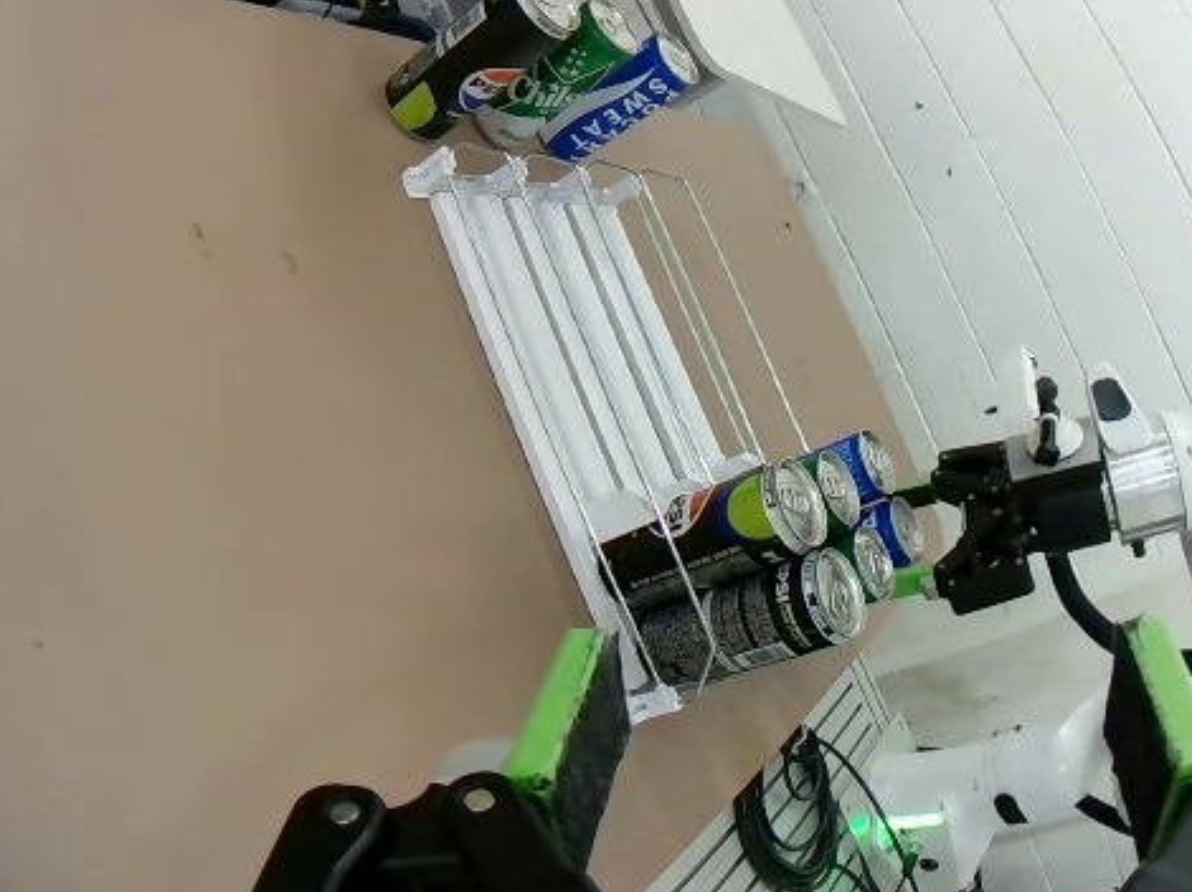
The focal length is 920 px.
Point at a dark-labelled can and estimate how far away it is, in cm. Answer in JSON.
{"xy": [759, 520], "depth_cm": 49.2}
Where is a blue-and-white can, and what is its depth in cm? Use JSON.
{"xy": [663, 67], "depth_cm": 67.0}
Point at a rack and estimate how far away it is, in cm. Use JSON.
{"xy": [556, 244], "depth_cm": 67.2}
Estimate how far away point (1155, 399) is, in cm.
178.0
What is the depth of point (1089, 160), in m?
1.813
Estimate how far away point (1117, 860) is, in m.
1.946
